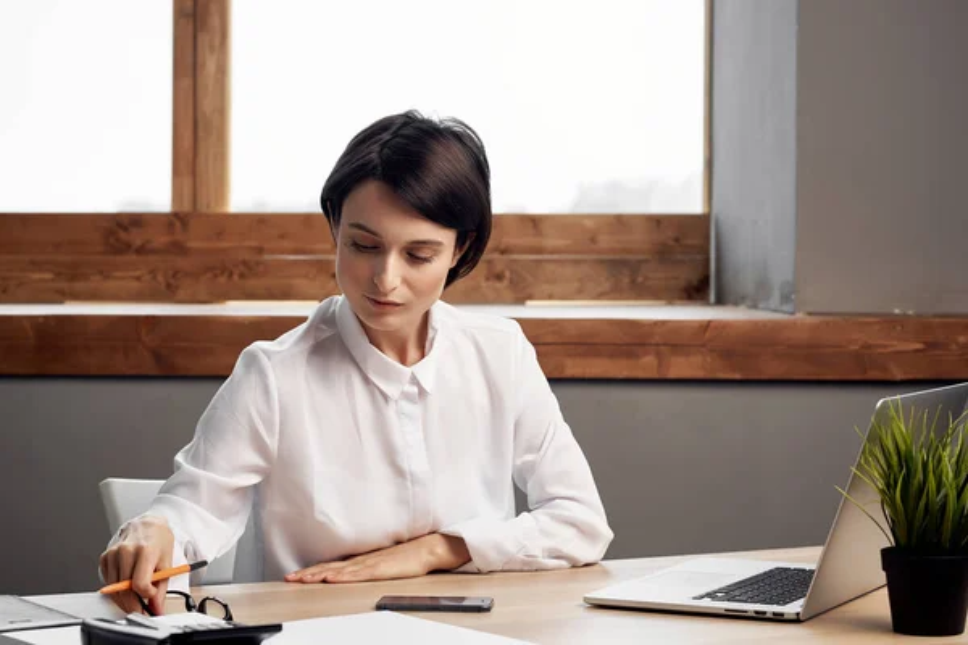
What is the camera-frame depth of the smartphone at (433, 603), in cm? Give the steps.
Opposite edges: (375, 603), (493, 604)
Actual size across the view ≈ 15.0 cm
Size in pixels = √((493 − 375)² + (604 − 603)²) = 118 px
Focal length ≈ 2140 px
Distance = focal length × actual size ÷ size in pixels = 2140 × 15.0 ÷ 118 = 272.0 cm
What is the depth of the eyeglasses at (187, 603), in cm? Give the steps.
Opposite edges: (139, 600), (231, 609)
Actual size across the view ≈ 11.5 cm
Size in pixels = √((231 − 139)² + (609 − 600)²) = 92 px
Distance = focal length × actual size ÷ size in pixels = 2140 × 11.5 ÷ 92 = 267.5 cm
